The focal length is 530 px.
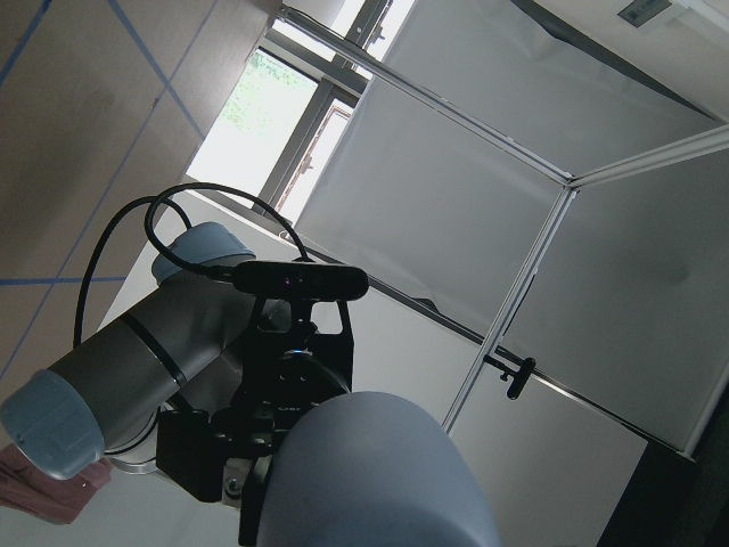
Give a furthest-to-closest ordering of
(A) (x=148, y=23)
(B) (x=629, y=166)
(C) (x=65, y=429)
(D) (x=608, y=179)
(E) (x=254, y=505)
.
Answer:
(D) (x=608, y=179), (B) (x=629, y=166), (A) (x=148, y=23), (C) (x=65, y=429), (E) (x=254, y=505)

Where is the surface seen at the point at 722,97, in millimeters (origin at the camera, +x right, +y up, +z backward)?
(1973, 983, -2895)

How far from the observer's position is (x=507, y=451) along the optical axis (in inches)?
107.11

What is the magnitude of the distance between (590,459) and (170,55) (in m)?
2.761

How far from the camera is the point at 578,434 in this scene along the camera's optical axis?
2.765 m

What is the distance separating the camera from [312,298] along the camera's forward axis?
1.177 feet

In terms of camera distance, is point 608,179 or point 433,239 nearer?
point 608,179

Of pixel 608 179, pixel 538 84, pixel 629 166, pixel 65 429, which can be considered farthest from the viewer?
pixel 538 84

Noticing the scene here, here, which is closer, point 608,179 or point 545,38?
point 608,179

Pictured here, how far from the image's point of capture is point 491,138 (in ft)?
4.760

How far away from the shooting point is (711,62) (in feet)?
8.785

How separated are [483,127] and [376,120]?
147.4cm

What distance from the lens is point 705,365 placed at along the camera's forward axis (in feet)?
9.759

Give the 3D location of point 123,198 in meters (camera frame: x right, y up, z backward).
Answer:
(-0.461, 0.147, -1.012)

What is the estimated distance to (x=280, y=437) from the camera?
0.283 metres

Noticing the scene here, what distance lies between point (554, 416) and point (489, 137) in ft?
6.003

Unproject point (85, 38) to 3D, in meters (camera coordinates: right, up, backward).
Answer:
(-0.337, 0.288, -0.638)

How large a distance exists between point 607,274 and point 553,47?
52.11 inches

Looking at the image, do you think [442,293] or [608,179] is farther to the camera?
[442,293]

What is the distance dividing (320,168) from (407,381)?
1258 mm

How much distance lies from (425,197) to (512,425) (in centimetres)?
127.7

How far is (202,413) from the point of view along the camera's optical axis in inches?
11.97

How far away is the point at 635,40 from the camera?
282.8 cm
